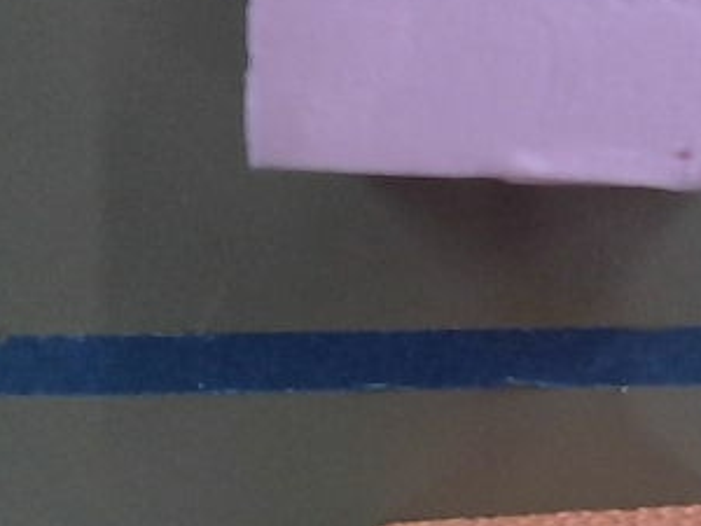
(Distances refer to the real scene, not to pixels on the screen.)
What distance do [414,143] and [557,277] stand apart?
0.07 metres

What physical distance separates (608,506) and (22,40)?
4.69 inches

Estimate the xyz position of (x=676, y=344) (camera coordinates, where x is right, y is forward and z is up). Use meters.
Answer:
(0.052, 0.169, -0.013)

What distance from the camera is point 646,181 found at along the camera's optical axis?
110 mm

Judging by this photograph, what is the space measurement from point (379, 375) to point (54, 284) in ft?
0.18

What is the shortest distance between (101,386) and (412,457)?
51mm

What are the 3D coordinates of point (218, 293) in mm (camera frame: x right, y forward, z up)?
(-21, 178, -5)

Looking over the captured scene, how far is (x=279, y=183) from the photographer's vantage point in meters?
0.17

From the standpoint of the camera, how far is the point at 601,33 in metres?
0.11

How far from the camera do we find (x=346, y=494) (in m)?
0.18

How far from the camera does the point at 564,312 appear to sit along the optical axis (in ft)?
0.56

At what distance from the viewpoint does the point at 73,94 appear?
0.582 ft

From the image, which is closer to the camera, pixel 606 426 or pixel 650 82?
pixel 650 82

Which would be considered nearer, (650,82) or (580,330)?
(650,82)

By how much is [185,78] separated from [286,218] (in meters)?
0.03

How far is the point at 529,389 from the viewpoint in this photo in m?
0.17

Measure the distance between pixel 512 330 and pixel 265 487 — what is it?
4.7cm

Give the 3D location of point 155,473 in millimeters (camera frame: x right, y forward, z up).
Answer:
(-31, 183, -34)

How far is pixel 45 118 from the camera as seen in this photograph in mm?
178

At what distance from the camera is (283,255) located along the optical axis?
176 mm
